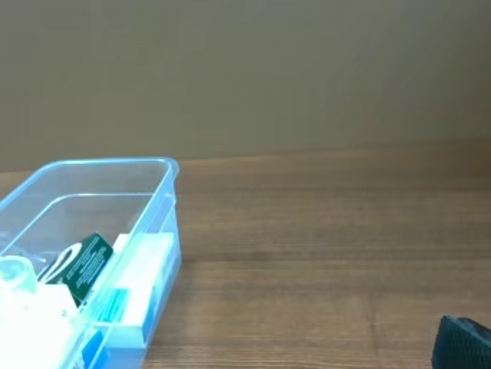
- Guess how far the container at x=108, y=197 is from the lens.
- 16.8 in.
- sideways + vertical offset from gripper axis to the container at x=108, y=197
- Left by 4.3 in; down by 5.2 in.
